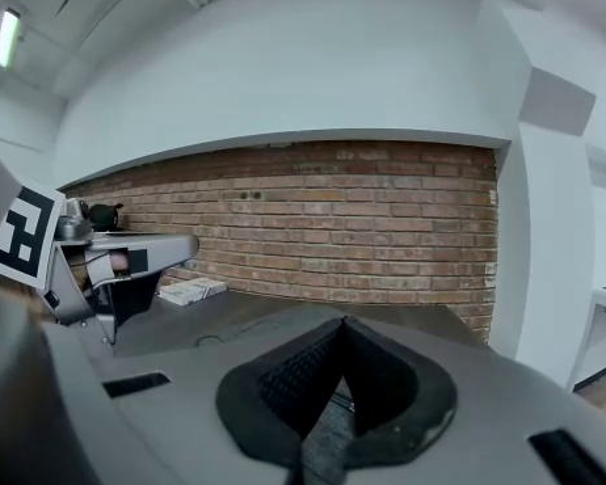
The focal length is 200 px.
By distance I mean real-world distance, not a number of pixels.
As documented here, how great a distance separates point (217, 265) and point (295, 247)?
0.42 meters

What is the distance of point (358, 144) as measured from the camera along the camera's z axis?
0.72m

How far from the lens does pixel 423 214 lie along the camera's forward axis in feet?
2.18

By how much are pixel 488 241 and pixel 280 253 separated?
874 mm

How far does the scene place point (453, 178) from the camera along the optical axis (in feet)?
2.01

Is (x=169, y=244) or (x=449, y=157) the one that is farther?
(x=449, y=157)

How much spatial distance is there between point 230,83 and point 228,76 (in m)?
0.05

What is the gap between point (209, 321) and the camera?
0.60 metres

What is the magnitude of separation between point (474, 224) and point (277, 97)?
3.137 feet

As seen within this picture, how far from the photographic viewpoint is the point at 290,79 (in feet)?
2.19

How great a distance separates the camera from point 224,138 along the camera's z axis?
768 millimetres

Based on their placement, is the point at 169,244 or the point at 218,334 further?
the point at 218,334

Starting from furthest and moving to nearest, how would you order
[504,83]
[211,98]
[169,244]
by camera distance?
[211,98] → [504,83] → [169,244]

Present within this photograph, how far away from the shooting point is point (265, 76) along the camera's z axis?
70.2 cm

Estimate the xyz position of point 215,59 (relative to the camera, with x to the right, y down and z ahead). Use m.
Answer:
(-0.519, -0.937, 0.787)

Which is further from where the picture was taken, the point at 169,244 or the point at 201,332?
the point at 201,332

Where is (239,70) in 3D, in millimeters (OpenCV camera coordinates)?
(-344, -796, 742)

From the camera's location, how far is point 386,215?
0.71 m

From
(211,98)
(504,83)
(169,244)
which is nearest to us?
(169,244)

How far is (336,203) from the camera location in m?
0.77

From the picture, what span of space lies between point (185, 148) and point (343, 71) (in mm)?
813

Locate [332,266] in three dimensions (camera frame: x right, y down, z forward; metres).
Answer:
(0.116, 0.098, 0.786)

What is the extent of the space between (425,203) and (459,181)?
179mm
